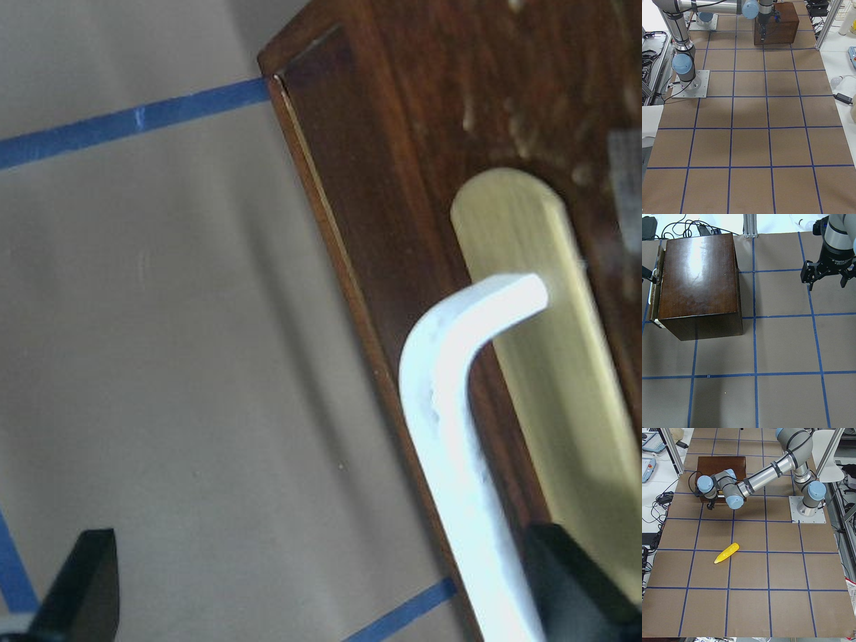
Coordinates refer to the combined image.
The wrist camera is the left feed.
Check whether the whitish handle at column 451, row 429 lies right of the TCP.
yes
